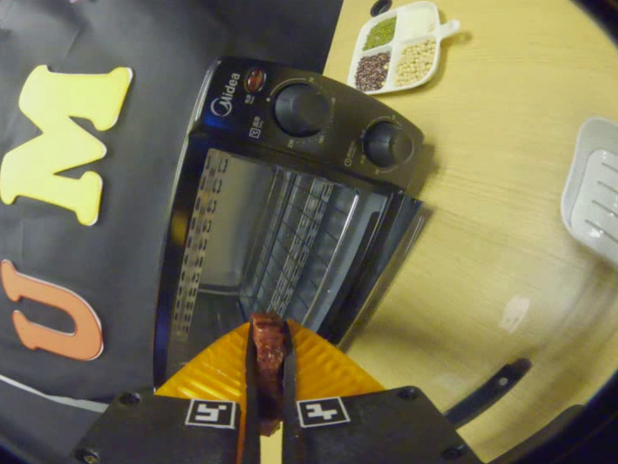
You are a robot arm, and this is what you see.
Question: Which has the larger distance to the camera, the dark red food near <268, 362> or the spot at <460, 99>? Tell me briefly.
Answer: The farther one is the spot at <460, 99>.

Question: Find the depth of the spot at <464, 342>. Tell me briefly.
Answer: 167 mm, roughly.

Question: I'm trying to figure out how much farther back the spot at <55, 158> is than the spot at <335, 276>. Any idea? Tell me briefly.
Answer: 89 mm, approximately.

